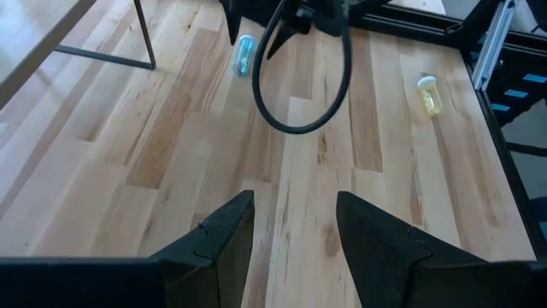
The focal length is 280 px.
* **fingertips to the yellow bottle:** right 22.7 centimeters, up 1.4 centimeters, forward 35.2 centimeters
